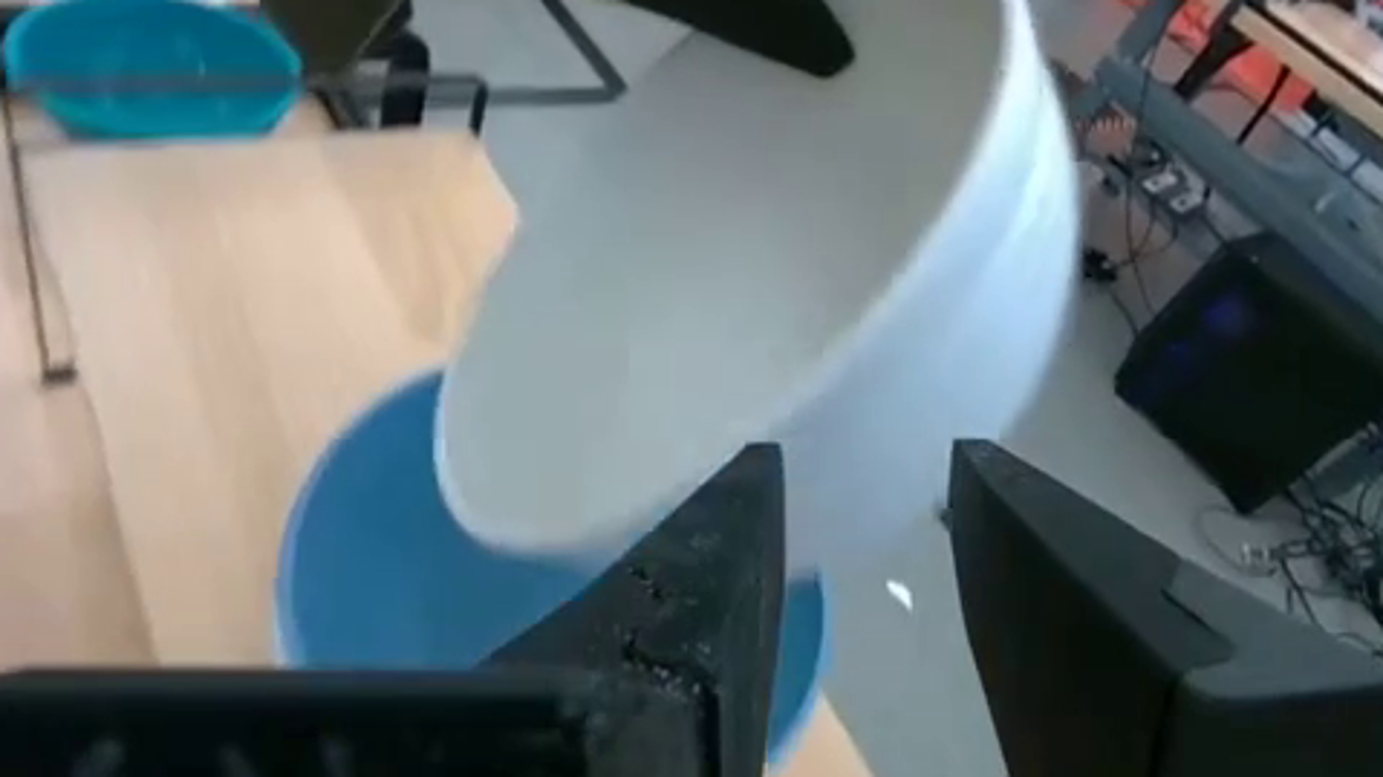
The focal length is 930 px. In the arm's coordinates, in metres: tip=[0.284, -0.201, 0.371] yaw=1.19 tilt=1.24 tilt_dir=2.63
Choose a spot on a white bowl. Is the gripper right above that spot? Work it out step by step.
White bowl: at (789, 264)
Spot straight below the gripper: below the picture
Gap right in the picture ≈ 0.016 m
Gap up in the picture ≈ 0.117 m
Picture right, in the arm's axes = (cos(yaw), sin(yaw)) = (cos(1.19), sin(1.19)) = (0.372, 0.928)
Picture up, in the arm's axes = (-sin(yaw), cos(yaw)) = (-0.928, 0.372)
Move = gap right × picture right + gap up × picture up = 0.016 × (0.372, 0.928) + 0.117 × (-0.928, 0.372) = (-0.103, 0.058) m
New position = tip + move = (0.284, -0.201) + (-0.103, 0.058) = (0.181, -0.143) m
Distance to move = √((-0.103)² + 0.058²) = 0.118 m
Lined up (within 0.02 m)? 0.118 ≥ 0.02, so no
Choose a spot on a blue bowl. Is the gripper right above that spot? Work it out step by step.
Blue bowl: at (405, 599)
Spot straight below the gripper: below the picture
Gap right in the picture ≈ -0.053 m
Gap up in the picture ≈ 0.078 m
Picture right, in the arm's axes = (cos(yaw), sin(yaw)) = (cos(1.19), sin(1.19)) = (0.372, 0.928)
Picture up, in the arm's axes = (-sin(yaw), cos(yaw)) = (-0.928, 0.372)
Move = gap right × picture right + gap up × picture up = -0.053 × (0.372, 0.928) + 0.078 × (-0.928, 0.372) = (-0.092, -0.020) m
New position = tip + move = (0.284, -0.201) + (-0.092, -0.020) = (0.192, -0.221) m
Distance to move = √((-0.092)² + (-0.020)²) = 0.094 m
Lined up (within 0.02 m)? 0.094 ≥ 0.02, so no
